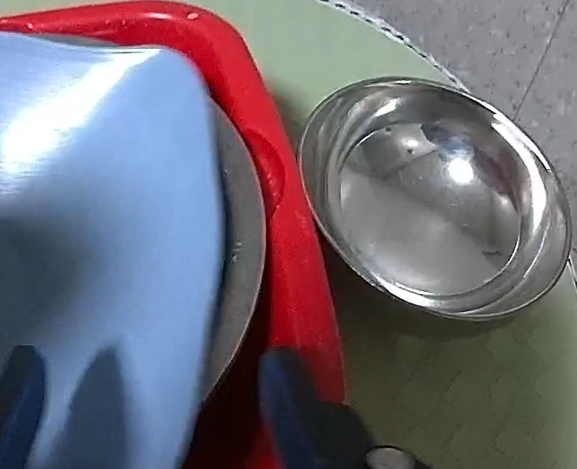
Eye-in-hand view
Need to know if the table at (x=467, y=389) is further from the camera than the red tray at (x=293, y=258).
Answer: yes
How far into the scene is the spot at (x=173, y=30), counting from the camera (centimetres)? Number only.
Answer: 21.6
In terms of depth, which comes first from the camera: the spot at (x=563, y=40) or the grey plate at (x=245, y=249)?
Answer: grey plate at (x=245, y=249)
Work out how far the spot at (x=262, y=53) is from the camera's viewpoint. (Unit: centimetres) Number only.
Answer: 33.3
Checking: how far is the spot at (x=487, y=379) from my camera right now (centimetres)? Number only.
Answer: 21.9
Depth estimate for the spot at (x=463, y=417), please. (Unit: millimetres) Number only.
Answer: 208
